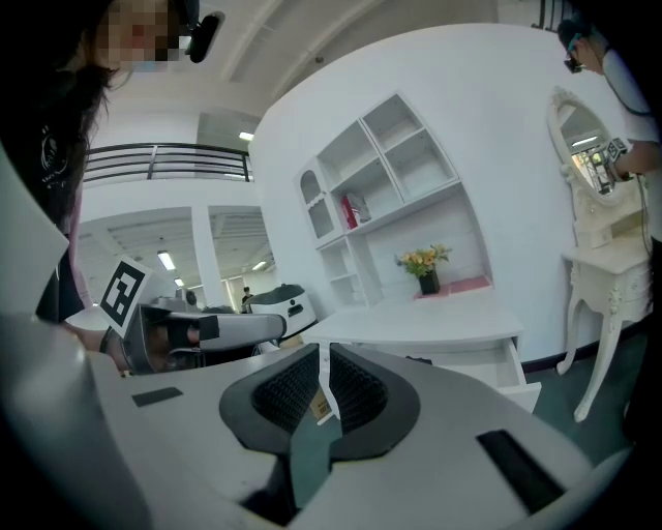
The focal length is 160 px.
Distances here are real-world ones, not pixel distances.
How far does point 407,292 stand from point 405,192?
2.143 feet

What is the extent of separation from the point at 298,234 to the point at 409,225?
1167mm

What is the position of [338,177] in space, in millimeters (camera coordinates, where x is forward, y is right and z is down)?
(1169, 70, -703)

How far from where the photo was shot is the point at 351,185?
101.3cm

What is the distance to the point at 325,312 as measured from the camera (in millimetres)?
1641

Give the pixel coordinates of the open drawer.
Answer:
(508, 363)

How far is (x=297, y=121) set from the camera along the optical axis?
1410 mm

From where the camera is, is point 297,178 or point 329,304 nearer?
point 297,178

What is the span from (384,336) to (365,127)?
44.48 inches

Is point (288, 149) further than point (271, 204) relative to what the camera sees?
No

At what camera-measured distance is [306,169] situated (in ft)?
3.643

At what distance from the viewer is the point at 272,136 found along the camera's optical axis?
1781 millimetres

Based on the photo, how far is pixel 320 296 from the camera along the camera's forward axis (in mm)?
1655

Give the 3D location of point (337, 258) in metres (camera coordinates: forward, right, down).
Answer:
(1.308, 0.064, -0.050)

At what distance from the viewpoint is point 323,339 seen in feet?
2.533

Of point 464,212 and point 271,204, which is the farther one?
point 271,204

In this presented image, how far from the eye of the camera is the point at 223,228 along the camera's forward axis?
8.764ft

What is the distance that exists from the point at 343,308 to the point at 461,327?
84.7 cm
